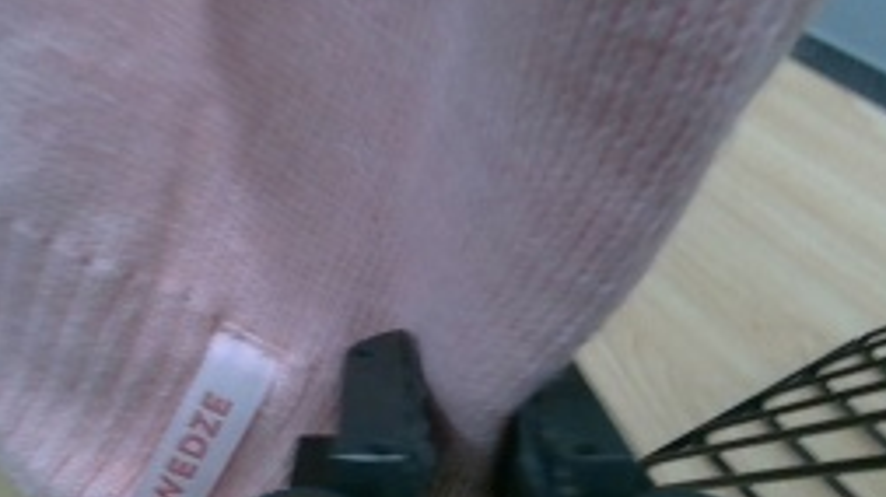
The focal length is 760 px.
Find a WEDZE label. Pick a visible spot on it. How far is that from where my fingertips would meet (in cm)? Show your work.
Where the fingertips would meet: at (447, 390), depth: about 11.2 cm
WEDZE label: at (204, 435), depth: about 13.8 cm
Ahead = object depth - fingertip depth = 13.8 - 11.2 = 2.6 cm
Right of the fingertips: about -4.2 cm
Down from the fingertips: about 1.0 cm
Total distance = sqrt(ahead^2 + right^2 + down^2) = sqrt(2.6^2 + (-4.2)^2 + 1.0^2) = 5.0 cm
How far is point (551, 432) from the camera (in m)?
0.082
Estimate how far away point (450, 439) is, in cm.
9.8
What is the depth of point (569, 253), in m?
0.083
